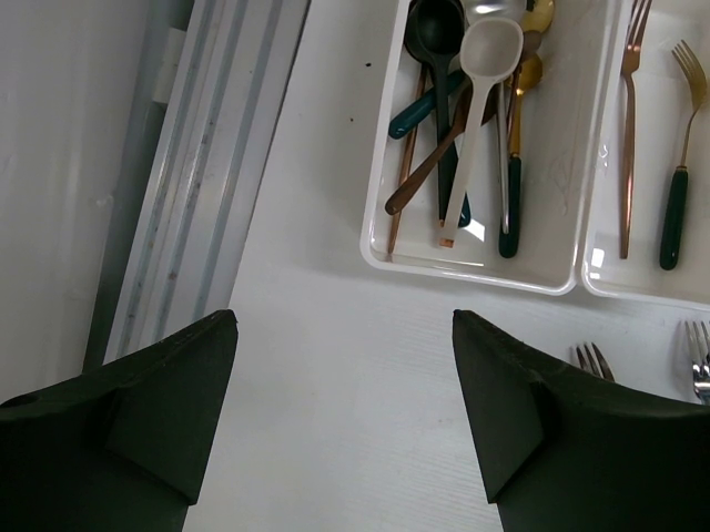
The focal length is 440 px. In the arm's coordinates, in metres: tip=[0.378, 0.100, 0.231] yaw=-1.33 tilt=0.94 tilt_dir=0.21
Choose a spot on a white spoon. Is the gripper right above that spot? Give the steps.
White spoon: pixel (492, 47)
Spot straight below the gripper: (341, 304)
Gap right in the image ≈ 0.118 m
Gap up in the image ≈ 0.199 m
Image right, in the arm's axes = (cos(yaw), sin(yaw)) = (cos(-1.33), sin(-1.33)) = (0.238, -0.971)
Image up, in the arm's axes = (-sin(yaw), cos(yaw)) = (0.971, 0.238)
Move = gap right * image right + gap up * image up = 0.118 * (0.238, -0.971) + 0.199 * (0.971, 0.238) = (0.221, -0.067) m
Target = tip + move = (0.378, 0.100) + (0.221, -0.067) = (0.599, 0.033) m
Length of the move = sqrt(0.221^2 + (-0.067)^2) = 0.231 m
Lined up (within 0.02 m)? 0.231 >= 0.02, so no
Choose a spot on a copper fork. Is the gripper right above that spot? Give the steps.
Copper fork: pixel (632, 54)
Spot straight below the gripper: (341, 304)
Gap right in the image ≈ 0.247 m
Gap up in the image ≈ 0.208 m
Image right, in the arm's axes = (cos(yaw), sin(yaw)) = (cos(-1.33), sin(-1.33)) = (0.238, -0.971)
Image up, in the arm's axes = (-sin(yaw), cos(yaw)) = (0.971, 0.238)
Move = gap right * image right + gap up * image up = 0.247 * (0.238, -0.971) + 0.208 * (0.971, 0.238) = (0.261, -0.190) m
Target = tip + move = (0.378, 0.100) + (0.261, -0.190) = (0.639, -0.090) m
Length of the move = sqrt(0.261^2 + (-0.190)^2) = 0.323 m
Lined up (within 0.02 m)? 0.323 >= 0.02, so no
